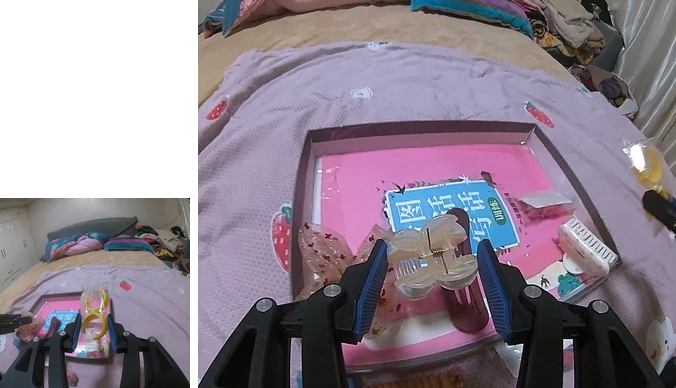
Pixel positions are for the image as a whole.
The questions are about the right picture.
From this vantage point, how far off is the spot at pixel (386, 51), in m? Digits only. 0.424
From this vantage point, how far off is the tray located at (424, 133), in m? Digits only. 0.275
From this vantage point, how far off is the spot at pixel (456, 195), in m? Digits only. 0.249
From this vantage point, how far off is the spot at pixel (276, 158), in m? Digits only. 0.220
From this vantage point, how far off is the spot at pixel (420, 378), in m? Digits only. 0.132
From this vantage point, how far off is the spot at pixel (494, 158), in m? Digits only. 0.302
